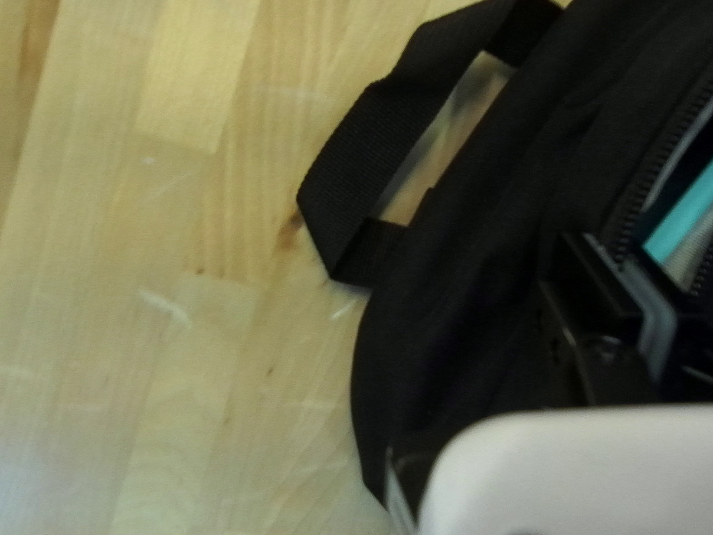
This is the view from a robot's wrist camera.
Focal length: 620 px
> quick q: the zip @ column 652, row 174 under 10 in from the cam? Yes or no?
yes
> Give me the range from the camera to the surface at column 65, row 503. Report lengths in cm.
21.7 cm
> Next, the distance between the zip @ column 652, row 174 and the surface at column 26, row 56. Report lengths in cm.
17.7 cm
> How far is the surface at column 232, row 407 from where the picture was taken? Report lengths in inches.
9.1 in
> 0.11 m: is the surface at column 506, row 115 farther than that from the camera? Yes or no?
yes
